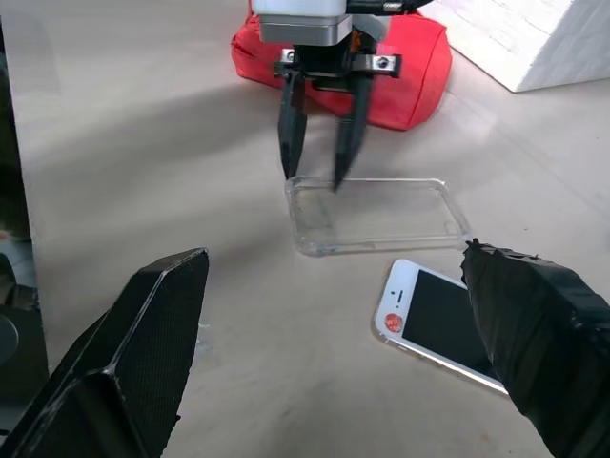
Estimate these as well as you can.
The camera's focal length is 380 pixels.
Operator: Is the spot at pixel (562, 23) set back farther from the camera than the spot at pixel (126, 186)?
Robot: Yes.
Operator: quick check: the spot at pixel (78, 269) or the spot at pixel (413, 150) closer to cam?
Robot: The spot at pixel (78, 269).
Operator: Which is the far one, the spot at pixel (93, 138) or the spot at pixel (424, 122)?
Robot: The spot at pixel (424, 122).
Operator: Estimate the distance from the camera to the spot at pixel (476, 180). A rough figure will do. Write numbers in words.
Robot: Thirty centimetres.
